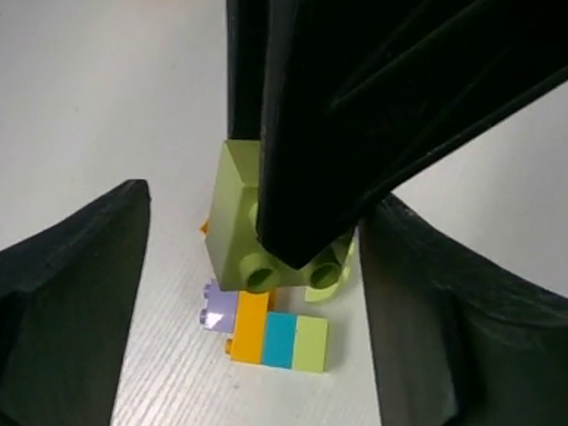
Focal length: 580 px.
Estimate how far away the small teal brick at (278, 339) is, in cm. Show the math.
Real size ≈ 3.1 cm
Opposite edges: (276, 365), (282, 313)
Size in pixels = √((282 − 276)² + (365 − 313)²) = 52 px
Depth = focal length × real size / size in pixels = 580 × 3.1 / 52 = 34.6 cm
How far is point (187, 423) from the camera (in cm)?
36.5
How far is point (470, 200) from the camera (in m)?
0.394
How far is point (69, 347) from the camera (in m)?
0.092
